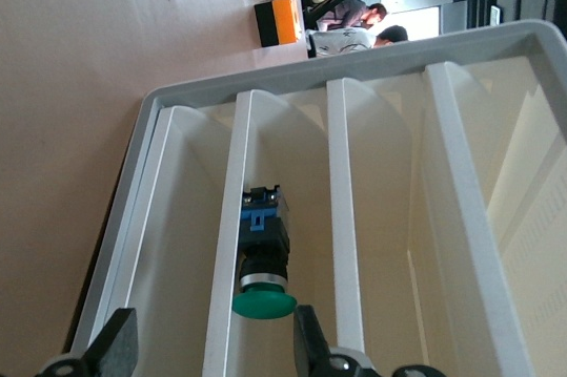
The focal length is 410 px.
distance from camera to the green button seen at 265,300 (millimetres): 236
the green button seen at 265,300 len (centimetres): 3.7
